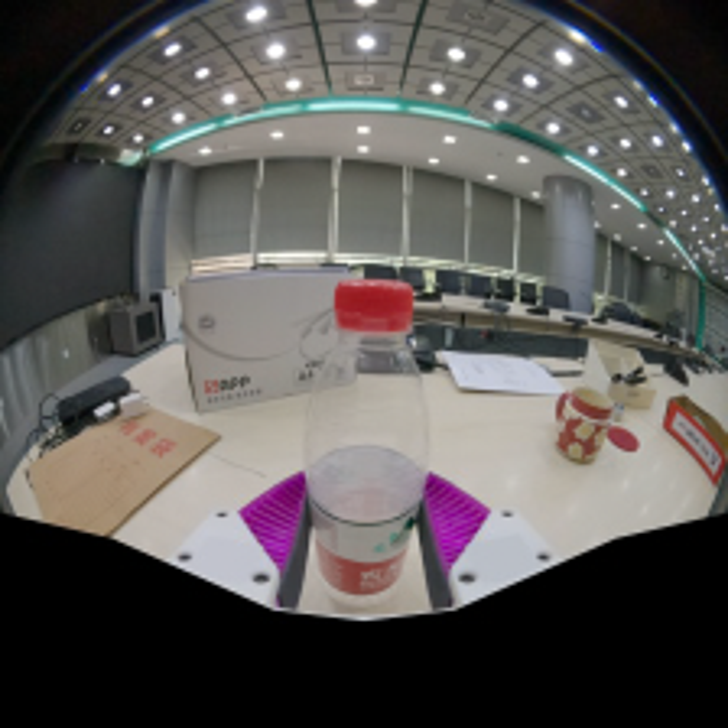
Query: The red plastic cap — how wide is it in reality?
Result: 0.7 in
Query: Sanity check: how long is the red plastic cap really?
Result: 1.1 in
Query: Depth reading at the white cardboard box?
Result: 17.4 in
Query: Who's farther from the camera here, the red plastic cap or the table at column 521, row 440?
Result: the table
